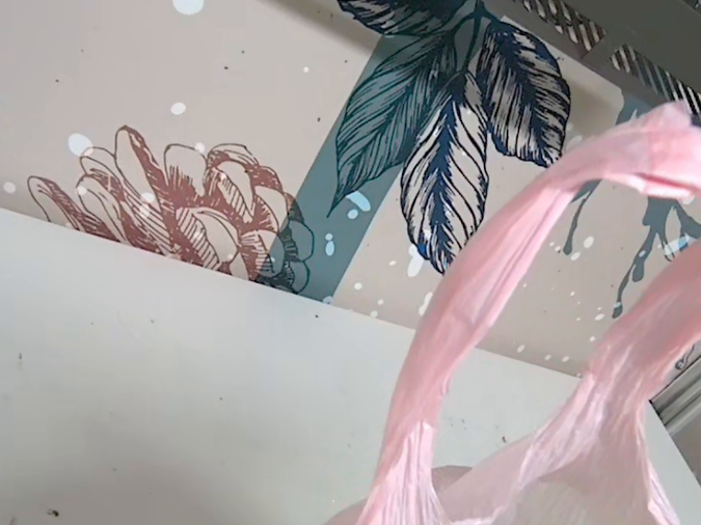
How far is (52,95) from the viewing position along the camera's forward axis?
0.554m

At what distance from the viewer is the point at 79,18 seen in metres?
0.527

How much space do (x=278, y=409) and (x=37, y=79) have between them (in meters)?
0.303

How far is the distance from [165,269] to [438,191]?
0.274 m

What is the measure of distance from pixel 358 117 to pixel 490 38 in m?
0.128

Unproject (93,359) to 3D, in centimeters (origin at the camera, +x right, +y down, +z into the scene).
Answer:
(-19.0, 6.9, 51.2)

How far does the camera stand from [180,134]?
23.62 inches

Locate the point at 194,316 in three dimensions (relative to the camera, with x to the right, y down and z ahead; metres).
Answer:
(-0.135, 0.046, 0.604)

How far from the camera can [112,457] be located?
18.09 inches

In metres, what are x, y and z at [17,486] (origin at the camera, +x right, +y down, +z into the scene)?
(-0.202, 0.128, 0.410)

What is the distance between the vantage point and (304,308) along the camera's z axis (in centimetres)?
70.0

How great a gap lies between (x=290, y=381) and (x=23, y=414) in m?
0.229

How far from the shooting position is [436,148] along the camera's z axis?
675 mm

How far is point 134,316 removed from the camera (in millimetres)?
566

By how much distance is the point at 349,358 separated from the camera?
680 mm

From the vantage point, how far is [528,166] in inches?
28.19
